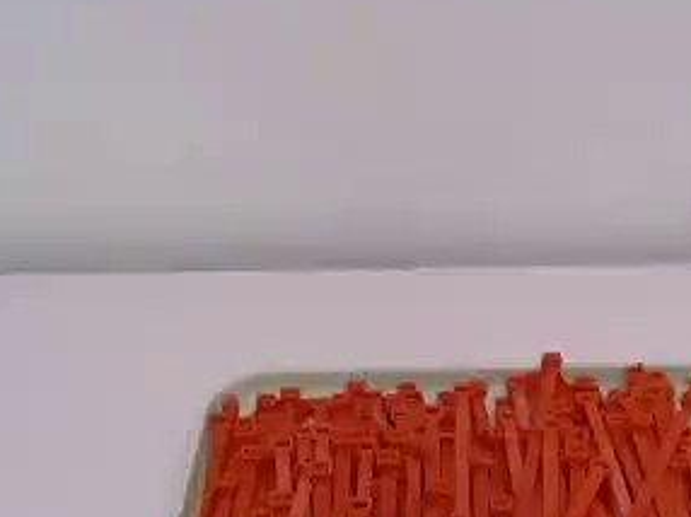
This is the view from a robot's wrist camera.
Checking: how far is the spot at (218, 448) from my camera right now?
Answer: approximately 40.4 centimetres
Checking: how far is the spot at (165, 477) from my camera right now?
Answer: approximately 40.3 centimetres
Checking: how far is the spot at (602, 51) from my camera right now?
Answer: approximately 53.9 centimetres
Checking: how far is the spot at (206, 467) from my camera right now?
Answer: approximately 40.0 centimetres
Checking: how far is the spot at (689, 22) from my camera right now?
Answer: approximately 53.0 centimetres
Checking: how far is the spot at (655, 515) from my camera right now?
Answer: approximately 34.3 centimetres
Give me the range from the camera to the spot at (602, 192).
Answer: approximately 57.4 centimetres
